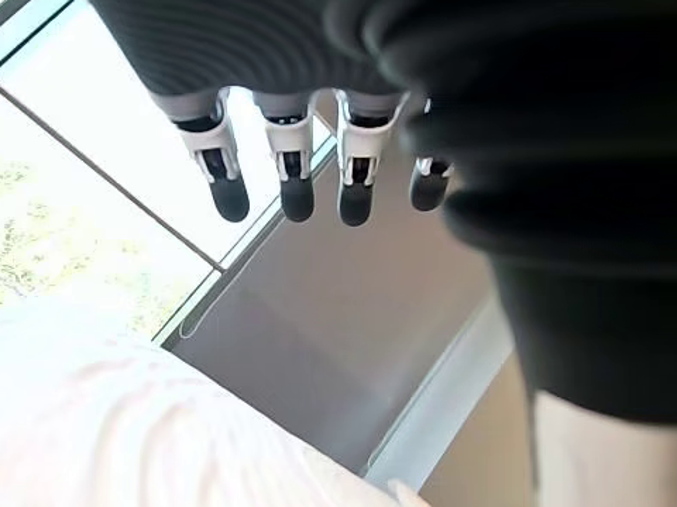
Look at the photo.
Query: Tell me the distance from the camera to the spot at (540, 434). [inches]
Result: 3.6 in
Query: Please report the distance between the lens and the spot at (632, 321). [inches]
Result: 2.5 in
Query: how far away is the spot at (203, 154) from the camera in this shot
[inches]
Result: 5.6 in
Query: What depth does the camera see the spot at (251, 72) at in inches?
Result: 3.4 in
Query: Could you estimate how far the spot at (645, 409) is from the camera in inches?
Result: 2.7 in
